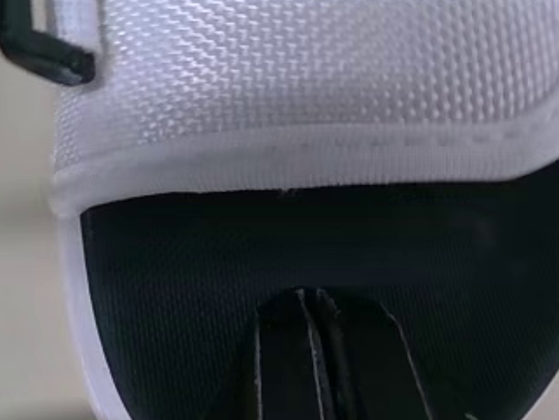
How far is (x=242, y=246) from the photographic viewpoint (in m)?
0.099

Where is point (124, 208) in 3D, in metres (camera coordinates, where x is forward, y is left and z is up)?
(0.101, 0.023, 0.000)

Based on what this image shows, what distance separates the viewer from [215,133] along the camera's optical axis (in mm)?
86

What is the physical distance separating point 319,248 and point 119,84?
3.6 cm

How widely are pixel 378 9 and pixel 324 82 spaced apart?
0.011 m

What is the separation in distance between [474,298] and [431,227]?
12 millimetres

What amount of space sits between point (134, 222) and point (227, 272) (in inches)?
0.62

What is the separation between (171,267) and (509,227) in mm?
50

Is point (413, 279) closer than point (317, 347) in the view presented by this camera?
No

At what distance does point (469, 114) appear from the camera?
0.087 m

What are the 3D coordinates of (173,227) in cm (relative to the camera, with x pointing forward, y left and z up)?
(10.0, 1.6, -0.3)

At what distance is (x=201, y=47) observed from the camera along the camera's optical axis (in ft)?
0.283

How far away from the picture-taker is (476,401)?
0.323 ft

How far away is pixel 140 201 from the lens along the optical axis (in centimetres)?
10.0

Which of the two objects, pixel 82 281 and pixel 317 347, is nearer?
pixel 317 347

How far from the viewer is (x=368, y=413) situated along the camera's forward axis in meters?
0.066

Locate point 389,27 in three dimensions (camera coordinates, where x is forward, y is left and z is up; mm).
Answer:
(86, -13, 22)

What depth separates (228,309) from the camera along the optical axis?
9.8 centimetres

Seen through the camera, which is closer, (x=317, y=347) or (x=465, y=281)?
(x=317, y=347)

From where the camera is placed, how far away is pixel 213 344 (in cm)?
9.8
